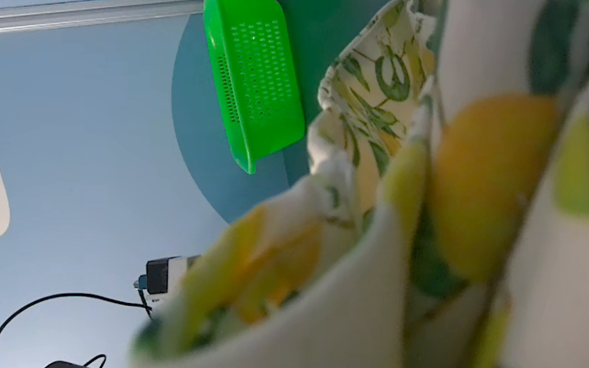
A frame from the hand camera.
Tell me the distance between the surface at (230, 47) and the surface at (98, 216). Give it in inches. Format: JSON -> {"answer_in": 18.2}
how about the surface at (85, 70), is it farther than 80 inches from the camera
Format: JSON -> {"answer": false}
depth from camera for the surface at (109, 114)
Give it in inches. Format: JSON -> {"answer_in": 36.4}
